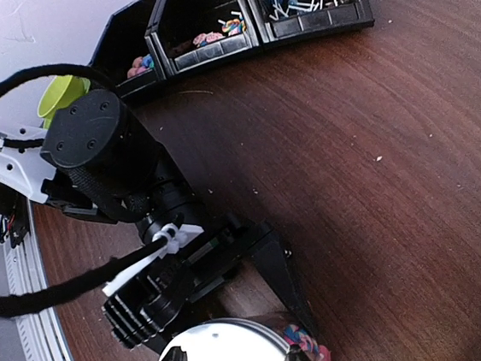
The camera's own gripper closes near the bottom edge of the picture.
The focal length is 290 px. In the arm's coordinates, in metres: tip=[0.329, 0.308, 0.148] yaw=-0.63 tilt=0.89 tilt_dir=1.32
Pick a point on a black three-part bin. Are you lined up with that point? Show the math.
Black three-part bin: pixel (160, 29)
Spot straight below the gripper: (266, 348)
Error right in the image: about -0.112 m
Error up in the image: about 0.324 m
Image right, in the arm's axes = (cos(yaw), sin(yaw)) = (cos(-0.63), sin(-0.63)) = (0.808, -0.589)
Image up, in the arm's axes = (-sin(yaw), cos(yaw)) = (0.589, 0.808)
Move = error right * image right + error up * image up = -0.112 * (0.808, -0.589) + 0.324 * (0.589, 0.808) = (0.100, 0.328) m
New position = tip + move = (0.329, 0.308) + (0.100, 0.328) = (0.429, 0.636) m
Length of the move = sqrt(0.100^2 + 0.328^2) = 0.343 m
Lined up (within 0.02 m)? 0.343 >= 0.02, so no
